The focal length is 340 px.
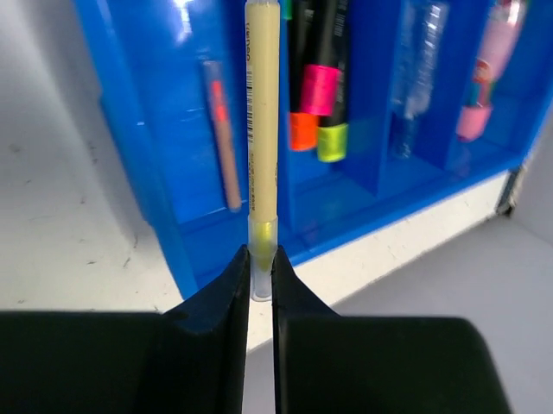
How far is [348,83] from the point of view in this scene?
25.9 cm

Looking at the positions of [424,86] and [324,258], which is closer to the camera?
[424,86]

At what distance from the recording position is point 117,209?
0.249 metres

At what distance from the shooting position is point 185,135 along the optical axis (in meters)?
0.240

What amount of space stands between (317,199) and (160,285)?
0.162 metres

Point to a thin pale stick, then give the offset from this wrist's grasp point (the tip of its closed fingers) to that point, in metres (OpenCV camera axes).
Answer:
[263,130], offset (0.002, -0.045, -0.032)

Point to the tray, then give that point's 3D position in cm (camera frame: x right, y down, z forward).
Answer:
(130, 130), at (-6.2, -3.5, 14.2)

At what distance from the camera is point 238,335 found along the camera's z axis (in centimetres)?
8.3

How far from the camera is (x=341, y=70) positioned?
9.63 inches

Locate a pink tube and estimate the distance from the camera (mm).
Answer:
(482,74), 292 mm

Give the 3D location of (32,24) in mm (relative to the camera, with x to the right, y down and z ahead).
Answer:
(-126, -97, 172)

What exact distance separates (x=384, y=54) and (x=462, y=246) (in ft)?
1.553

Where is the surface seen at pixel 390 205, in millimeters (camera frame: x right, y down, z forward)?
(94, -5, 282)

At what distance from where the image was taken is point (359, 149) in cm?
28.3

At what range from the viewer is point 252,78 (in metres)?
0.111

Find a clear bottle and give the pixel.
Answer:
[415, 78]

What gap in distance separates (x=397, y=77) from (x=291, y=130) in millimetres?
106

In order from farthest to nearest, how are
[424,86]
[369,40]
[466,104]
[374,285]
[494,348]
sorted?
[374,285] > [494,348] > [466,104] > [424,86] > [369,40]

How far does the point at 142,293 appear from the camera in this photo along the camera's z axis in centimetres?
30.3

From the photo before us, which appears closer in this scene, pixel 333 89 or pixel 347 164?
pixel 333 89

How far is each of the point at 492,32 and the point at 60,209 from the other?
13.94 inches
